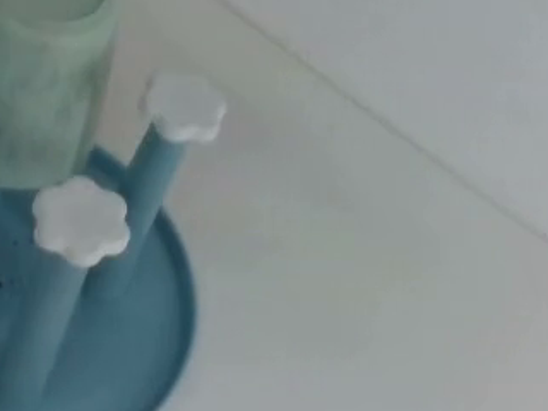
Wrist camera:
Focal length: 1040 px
How much farther the spot at (x=307, y=202) is than the spot at (x=137, y=369) from the camera: 10 cm.
How much farther the spot at (x=437, y=247) is than the spot at (x=65, y=317) from the camera: 20 cm.
How much farther the spot at (x=365, y=71) is than the spot at (x=324, y=305) from the camera: 9 cm.
The spot at (x=160, y=45) sits 59 cm from the camera.
Between the spot at (x=324, y=305) and the spot at (x=65, y=317), the distance is 18 cm.
